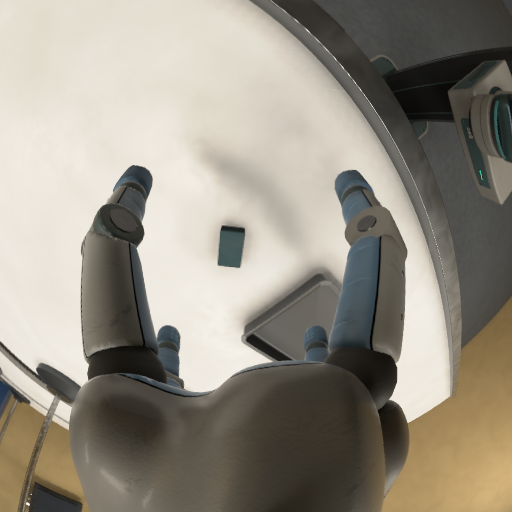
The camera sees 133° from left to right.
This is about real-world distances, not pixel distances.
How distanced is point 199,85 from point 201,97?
0.02 metres

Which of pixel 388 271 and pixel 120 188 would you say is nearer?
pixel 388 271

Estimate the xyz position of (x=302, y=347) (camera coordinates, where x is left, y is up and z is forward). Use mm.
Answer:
(-87, -172, 385)

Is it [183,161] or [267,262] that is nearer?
[183,161]

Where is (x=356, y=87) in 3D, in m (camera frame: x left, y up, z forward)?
(-0.108, 0.181, 0.171)

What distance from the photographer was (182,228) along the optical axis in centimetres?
27.0

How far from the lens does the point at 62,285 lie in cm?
30.5

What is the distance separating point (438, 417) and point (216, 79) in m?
4.43

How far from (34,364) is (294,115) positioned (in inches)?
44.93

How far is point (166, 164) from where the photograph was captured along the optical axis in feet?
0.75

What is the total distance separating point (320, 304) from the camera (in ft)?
1.10

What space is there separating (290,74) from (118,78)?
20.6cm

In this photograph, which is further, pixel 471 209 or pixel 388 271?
pixel 471 209

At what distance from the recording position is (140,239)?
75mm

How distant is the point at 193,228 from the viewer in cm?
27.1

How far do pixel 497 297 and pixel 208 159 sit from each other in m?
4.19

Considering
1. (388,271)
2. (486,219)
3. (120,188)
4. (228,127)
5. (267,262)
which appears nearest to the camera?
(388,271)

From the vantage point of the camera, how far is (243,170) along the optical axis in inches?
9.46

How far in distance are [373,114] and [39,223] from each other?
0.52 metres

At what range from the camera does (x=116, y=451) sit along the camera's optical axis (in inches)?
0.88

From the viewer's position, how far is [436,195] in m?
0.23

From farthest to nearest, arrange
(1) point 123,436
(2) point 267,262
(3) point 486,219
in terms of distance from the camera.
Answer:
(3) point 486,219 → (2) point 267,262 → (1) point 123,436

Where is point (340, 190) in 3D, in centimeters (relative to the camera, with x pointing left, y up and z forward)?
(-4.7, 3.6, 11.2)
